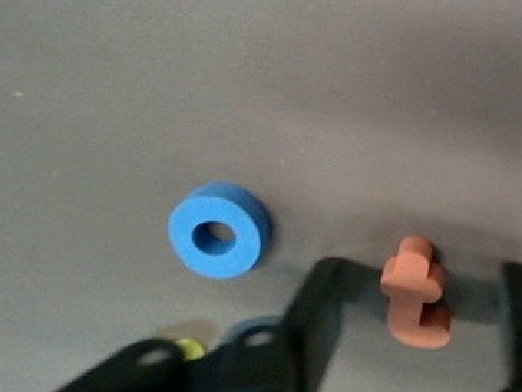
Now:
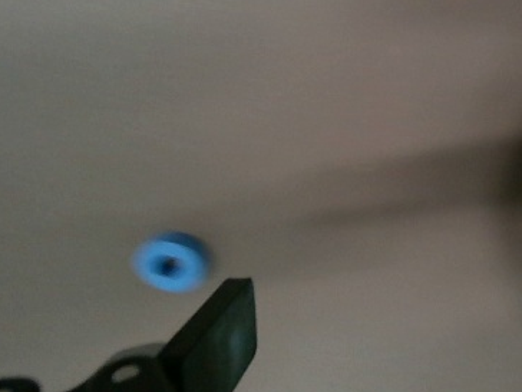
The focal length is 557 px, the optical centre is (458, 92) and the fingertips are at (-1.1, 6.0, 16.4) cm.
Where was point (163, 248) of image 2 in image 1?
[216, 208]
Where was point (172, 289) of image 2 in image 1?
[208, 272]
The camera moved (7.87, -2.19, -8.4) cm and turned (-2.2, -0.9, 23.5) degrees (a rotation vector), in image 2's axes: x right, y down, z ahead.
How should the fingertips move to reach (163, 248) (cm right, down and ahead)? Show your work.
Match in image 1: (216, 208)
Lens distortion: small
Corrected for the turn = (216, 208) rotated by (2.2, 0.9, -23.5) degrees = (289, 269)
Shift in x = 289 − 163 = 126 px
Pixels from centre = 289 − 458 = -169 px
Depth = (focal length × move right − pixels from centre × move ahead) / shift = (557 × 7.87 − (-169) × (-8.4)) / 126 = (4383.59 − 1419.6) / 126 = 2963.99 / 126 = 23.5 cm
Right of the camera ≈ -12.6 cm
Down from the camera ≈ 6.7 cm
From the fingertips = (right, down, depth) − fingertips = (-12.6, 6.7, 23.5) − (-1.1, 6.0, 16.4) = (-11.5, 0.7, 7.1) cm
If I closed now, would that point be between the fingertips? no
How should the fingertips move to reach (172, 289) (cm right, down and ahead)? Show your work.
Match in image 1: (208, 272)
Lens distortion: small
Corrected for the turn = (208, 272) rotated by (2.2, 0.9, -23.5) degrees = (308, 329)
Shift in x = 308 − 172 = 136 px
Pixels from centre = 308 − 458 = -150 px
Depth = (focal length × move right − pixels from centre × move ahead) / shift = (557 × 7.87 − (-150) × (-8.4)) / 136 = (4383.59 − 1260) / 136 = 3123.59 / 136 = 23.0 cm
Right of the camera ≈ -12.0 cm
Down from the camera ≈ 8.2 cm
From the fingertips = (right, down, depth) − fingertips = (-12.0, 8.2, 23.0) − (-1.1, 6.0, 16.4) = (-10.9, 2.2, 6.6) cm
If I closed now, would that point be between the fingertips? no
